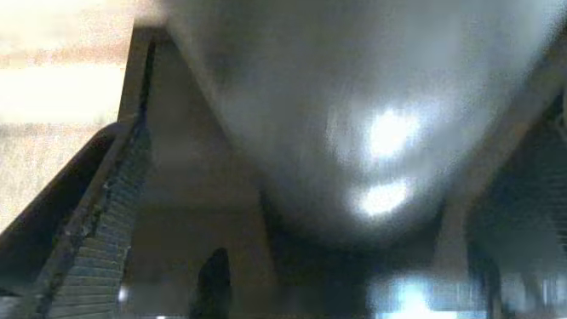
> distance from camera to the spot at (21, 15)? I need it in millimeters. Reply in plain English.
The camera is separated from the spot at (21, 15) by 207 millimeters.
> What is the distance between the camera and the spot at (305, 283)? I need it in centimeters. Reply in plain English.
The distance between the lens and the spot at (305, 283) is 15.2 centimeters.
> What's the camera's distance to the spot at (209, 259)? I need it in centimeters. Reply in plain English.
The z-distance from the camera to the spot at (209, 259) is 15.7 centimeters.
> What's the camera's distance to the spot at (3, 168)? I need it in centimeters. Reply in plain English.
In camera coordinates, the spot at (3, 168) has a depth of 24.4 centimeters.
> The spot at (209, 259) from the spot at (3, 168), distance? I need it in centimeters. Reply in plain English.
Going straight from the spot at (209, 259) to the spot at (3, 168) covers 13.6 centimeters.
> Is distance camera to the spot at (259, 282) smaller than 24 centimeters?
Yes.
